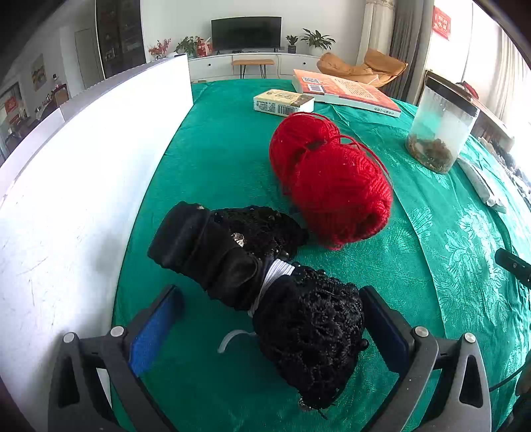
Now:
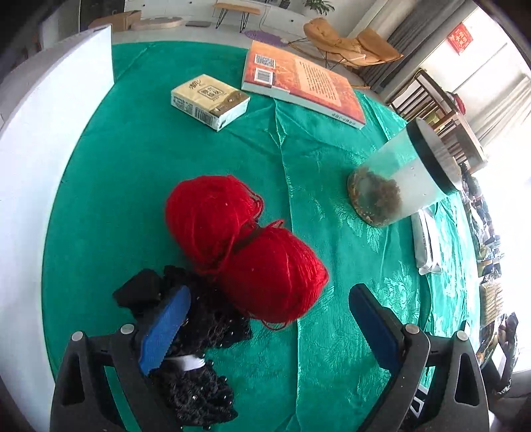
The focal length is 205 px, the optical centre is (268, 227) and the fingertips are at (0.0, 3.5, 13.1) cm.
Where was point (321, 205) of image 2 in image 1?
[394, 157]
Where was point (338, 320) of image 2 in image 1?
[444, 235]
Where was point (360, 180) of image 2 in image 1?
[414, 143]
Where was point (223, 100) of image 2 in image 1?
[297, 98]
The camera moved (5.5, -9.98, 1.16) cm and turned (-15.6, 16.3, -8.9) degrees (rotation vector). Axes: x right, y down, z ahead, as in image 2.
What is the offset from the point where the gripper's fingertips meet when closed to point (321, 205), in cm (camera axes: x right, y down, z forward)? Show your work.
Same point in image 1: (394, 157)
Lens distortion: too large to triangulate
Depth ≈ 20.2 cm
Right of the camera ≈ 5.4 cm
Down from the camera ≈ -2.2 cm
From the fingertips = (right, down, depth) − fingertips = (5.4, -2.2, 20.2) − (0.0, 3.5, 13.1) = (5.4, -5.7, 7.1) cm
Between the fingers? no
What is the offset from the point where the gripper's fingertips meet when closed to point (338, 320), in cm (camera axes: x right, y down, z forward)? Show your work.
Same point in image 1: (444, 235)
Lens distortion: significant, but it mostly cancels in the depth
Without the rotation = (444, 235) rotated by (15.6, -16.3, 8.9) degrees = (363, 201)
Parallax in y = 201 − 320 = -119 px
Pixels from centre = 201 − 227 = -26 px
Depth = (focal length × move down − pixels from centre × move ahead) / parallax = (205 × (-9.98) − (-26) × 1.16) / (-119) = (-2045.9 − (-30.16)) / (-119) = -2015.74 / (-119) = 16.9 cm
Right of the camera ≈ 6.6 cm
Down from the camera ≈ 8.6 cm
From the fingertips = (right, down, depth) − fingertips = (6.6, 8.6, 16.9) − (0.0, 3.5, 13.1) = (6.6, 5.1, 3.8) cm
Between the fingers? no
